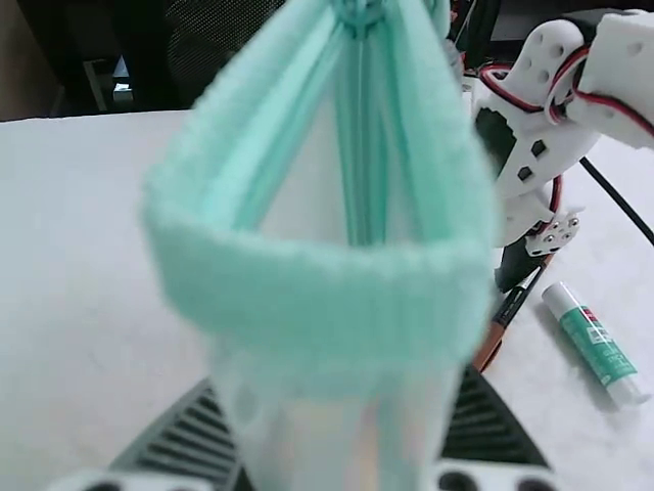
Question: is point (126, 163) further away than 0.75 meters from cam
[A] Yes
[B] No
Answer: B

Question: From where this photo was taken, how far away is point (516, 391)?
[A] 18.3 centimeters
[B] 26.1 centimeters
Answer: B

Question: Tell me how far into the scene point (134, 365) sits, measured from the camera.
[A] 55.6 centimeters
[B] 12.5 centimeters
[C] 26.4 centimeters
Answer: C

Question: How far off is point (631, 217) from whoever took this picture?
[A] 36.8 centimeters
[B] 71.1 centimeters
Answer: A

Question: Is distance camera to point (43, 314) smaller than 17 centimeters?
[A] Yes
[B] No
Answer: B

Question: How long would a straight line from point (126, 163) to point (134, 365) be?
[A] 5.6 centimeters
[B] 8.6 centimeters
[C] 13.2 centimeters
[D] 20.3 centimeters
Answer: D

